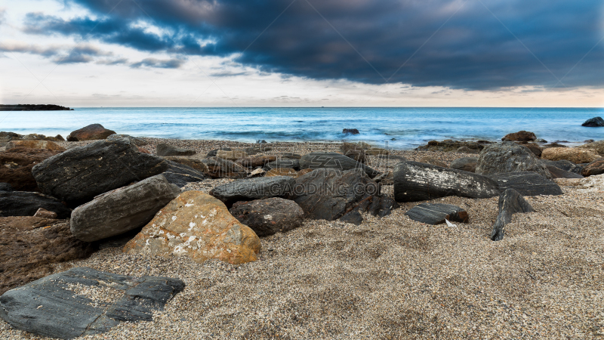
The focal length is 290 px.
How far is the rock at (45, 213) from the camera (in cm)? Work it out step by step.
Opposite edges: (35, 213), (57, 215)
Physical span ≈ 28.7 cm
Span in the image = √((57 - 35)² + (215 - 213)²) = 22 px
Distance = focal length × physical span / span in the image = 290 × 28.7 / 22 = 378.3 cm
